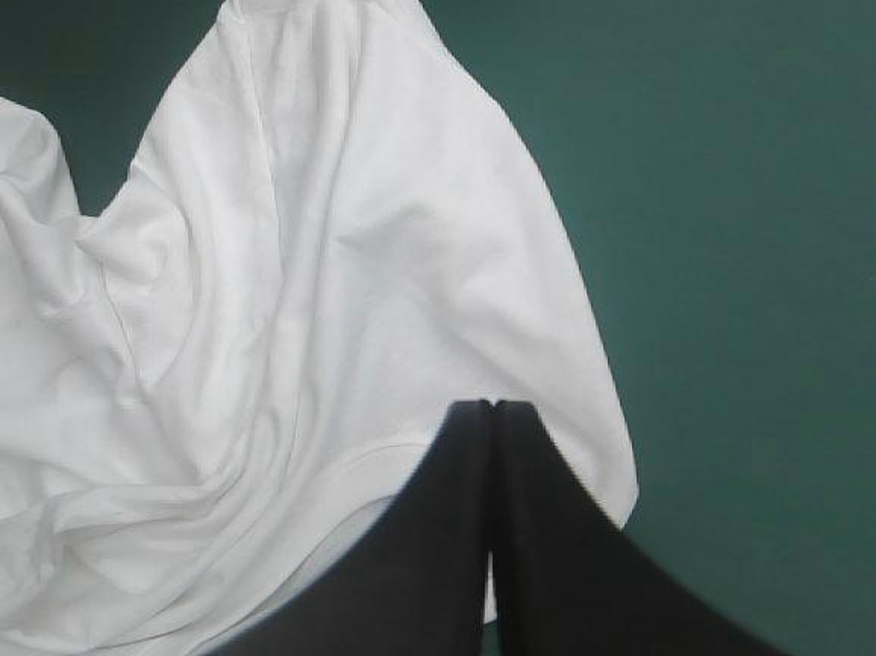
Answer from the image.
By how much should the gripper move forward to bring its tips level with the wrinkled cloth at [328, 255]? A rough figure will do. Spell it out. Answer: Nine inches
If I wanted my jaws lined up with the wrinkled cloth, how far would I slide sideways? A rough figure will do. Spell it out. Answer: Three inches to the left
